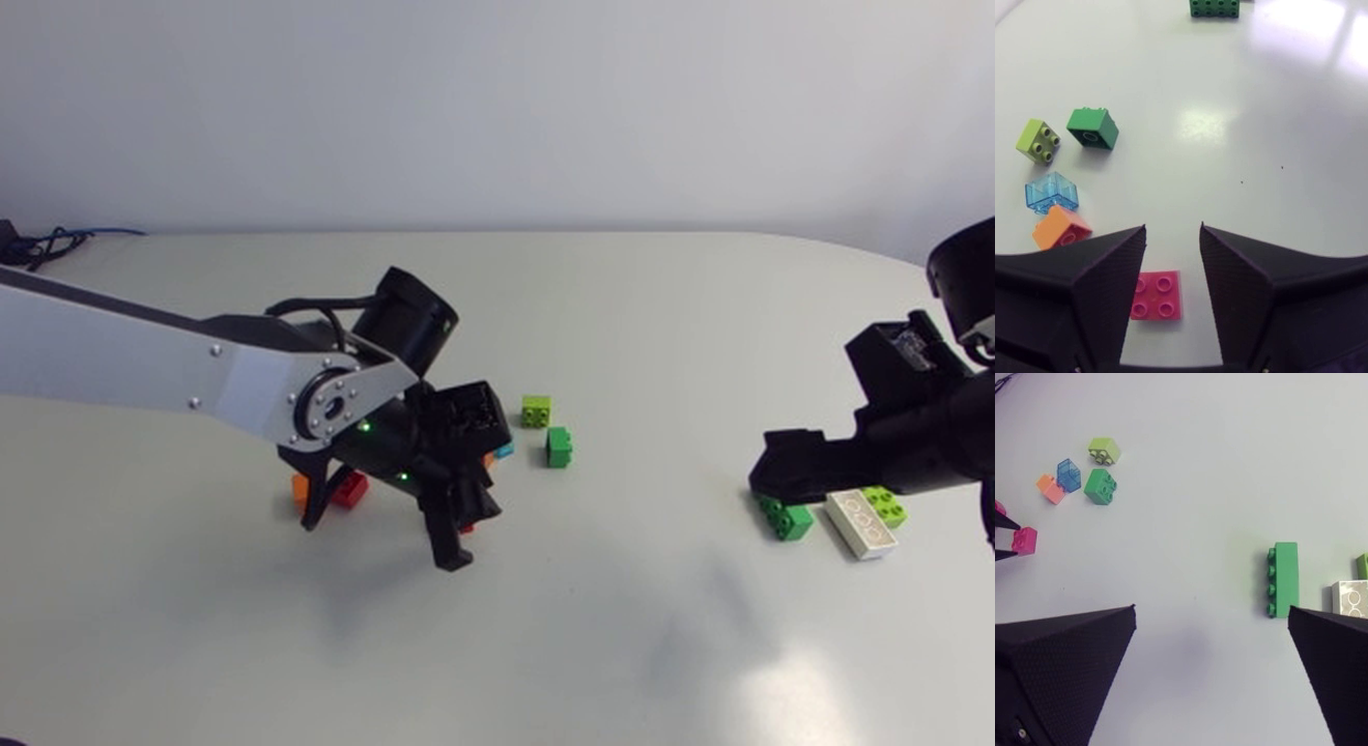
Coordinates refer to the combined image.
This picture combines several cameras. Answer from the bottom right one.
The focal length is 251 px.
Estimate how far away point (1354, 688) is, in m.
0.061
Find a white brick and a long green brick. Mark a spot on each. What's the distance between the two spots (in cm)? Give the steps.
White brick: pixel (1352, 597), depth ≈ 19.6 cm
Long green brick: pixel (1286, 578), depth ≈ 19.5 cm
Gap across the image ≈ 6.7 cm
Depth gap = 19.6 − 19.5 = 0.1 cm
Distance = √(gap across the image² + depth gap²) = √(6.7² + 0.1²) = 6.7 cm
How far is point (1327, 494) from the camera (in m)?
0.249
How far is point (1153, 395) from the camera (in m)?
0.330
